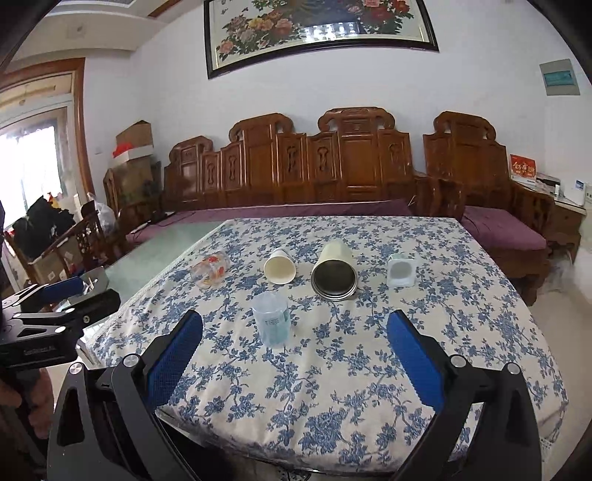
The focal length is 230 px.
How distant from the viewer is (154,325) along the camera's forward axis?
41.9 cm

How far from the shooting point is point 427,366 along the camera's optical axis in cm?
7.0

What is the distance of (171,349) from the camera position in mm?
80

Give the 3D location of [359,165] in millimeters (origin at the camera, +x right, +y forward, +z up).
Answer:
(433, 1400, 556)

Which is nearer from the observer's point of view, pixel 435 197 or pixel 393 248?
pixel 393 248

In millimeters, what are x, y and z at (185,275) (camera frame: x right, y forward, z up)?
(-320, 613, -75)

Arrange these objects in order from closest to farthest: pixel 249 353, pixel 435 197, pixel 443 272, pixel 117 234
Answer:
pixel 249 353 → pixel 443 272 → pixel 435 197 → pixel 117 234

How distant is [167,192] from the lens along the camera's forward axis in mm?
1941

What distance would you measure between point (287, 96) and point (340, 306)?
1575mm

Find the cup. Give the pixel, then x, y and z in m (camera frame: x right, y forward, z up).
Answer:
[273, 323], at (-0.032, 0.331, -0.111)

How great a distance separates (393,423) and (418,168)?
1567mm

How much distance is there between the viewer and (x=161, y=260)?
0.735 m

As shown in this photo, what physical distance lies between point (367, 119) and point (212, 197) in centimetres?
133.7

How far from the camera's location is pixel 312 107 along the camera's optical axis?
1.394 meters

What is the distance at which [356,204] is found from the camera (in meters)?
1.376

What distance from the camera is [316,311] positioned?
0.428 meters

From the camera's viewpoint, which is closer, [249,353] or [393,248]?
[249,353]

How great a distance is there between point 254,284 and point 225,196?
1.389m
